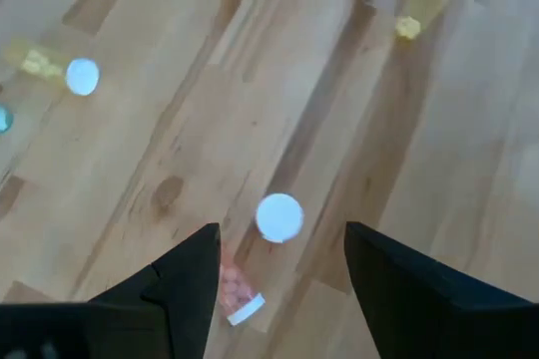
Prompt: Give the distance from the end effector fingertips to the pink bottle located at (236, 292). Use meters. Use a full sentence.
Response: The pink bottle located at (236, 292) sits 0.138 meters from the gripper's fingertips.

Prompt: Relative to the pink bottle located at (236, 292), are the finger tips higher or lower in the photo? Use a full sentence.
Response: The finger tips are higher in the photo.

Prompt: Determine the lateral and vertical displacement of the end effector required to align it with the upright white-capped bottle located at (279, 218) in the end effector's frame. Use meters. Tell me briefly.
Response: You'd move 0.002 meters to the right and 0.028 meters down.

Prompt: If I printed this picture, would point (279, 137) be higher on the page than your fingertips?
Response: Yes.

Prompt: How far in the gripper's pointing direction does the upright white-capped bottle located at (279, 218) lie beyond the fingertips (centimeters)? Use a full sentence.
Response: The forward distance from the fingertips along the tool axis to the upright white-capped bottle located at (279, 218) is 6.5 centimeters.

